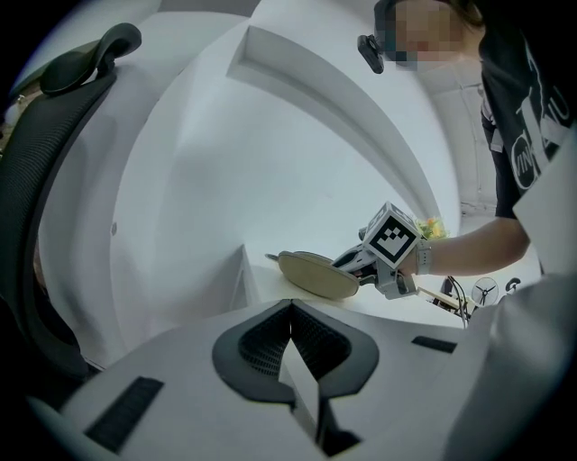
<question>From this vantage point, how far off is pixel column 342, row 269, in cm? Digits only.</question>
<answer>23.4</answer>
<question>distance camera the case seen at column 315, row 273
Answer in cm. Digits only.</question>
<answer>23.0</answer>
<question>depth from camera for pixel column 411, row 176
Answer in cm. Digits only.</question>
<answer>75.4</answer>
